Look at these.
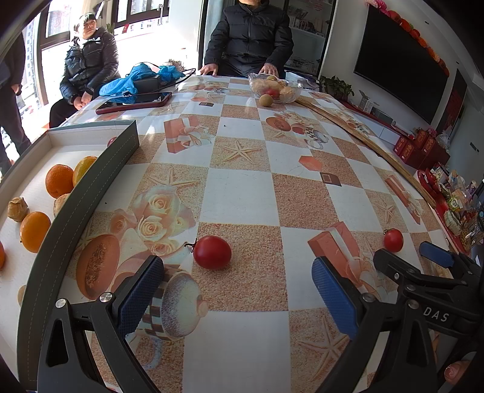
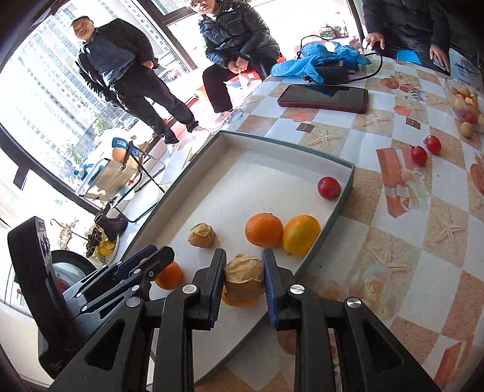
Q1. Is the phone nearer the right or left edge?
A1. right

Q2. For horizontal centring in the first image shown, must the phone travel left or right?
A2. right

